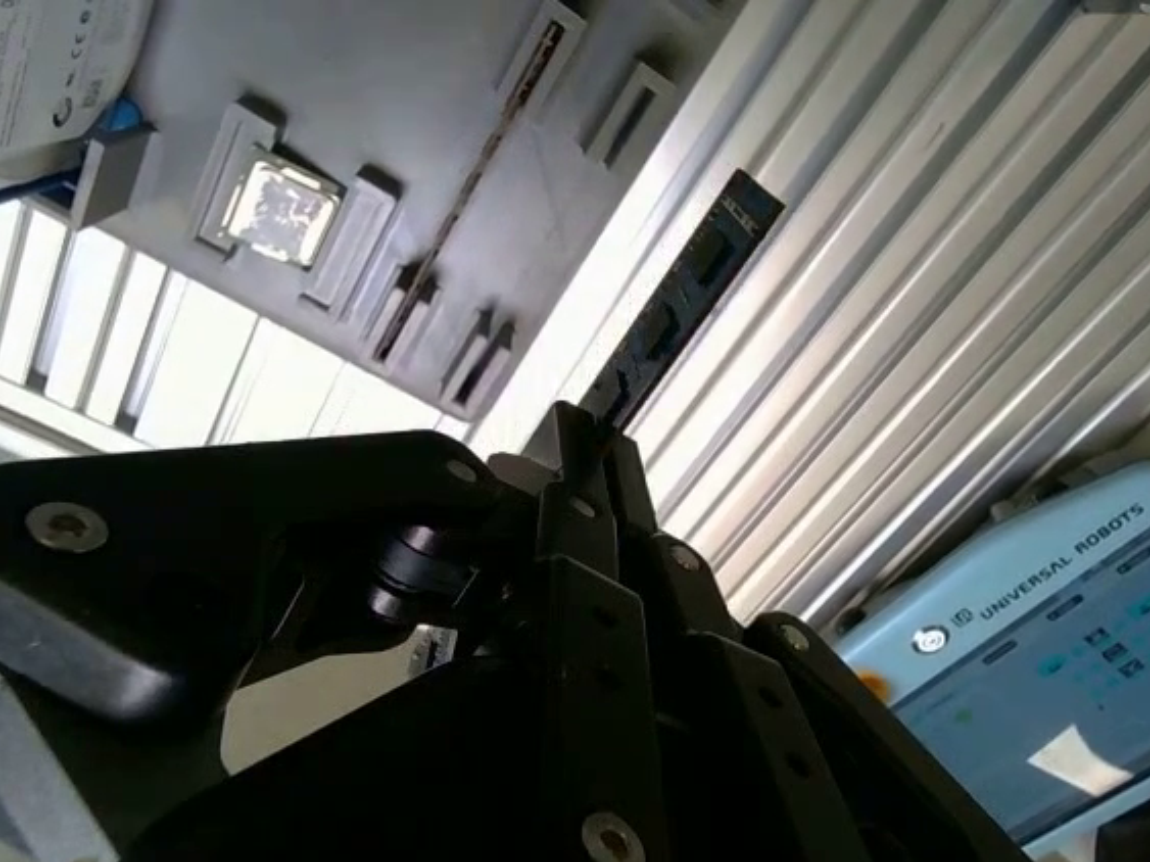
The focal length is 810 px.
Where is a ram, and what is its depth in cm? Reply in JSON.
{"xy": [689, 289], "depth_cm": 14.1}
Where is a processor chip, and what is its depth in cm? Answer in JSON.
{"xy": [282, 203], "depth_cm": 29.7}
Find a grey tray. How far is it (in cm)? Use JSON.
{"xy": [405, 123], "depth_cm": 29.1}
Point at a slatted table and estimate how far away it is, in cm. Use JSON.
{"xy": [954, 309], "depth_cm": 33.5}
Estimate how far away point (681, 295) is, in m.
0.142
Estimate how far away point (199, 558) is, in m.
0.076
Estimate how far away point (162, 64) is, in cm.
28.0
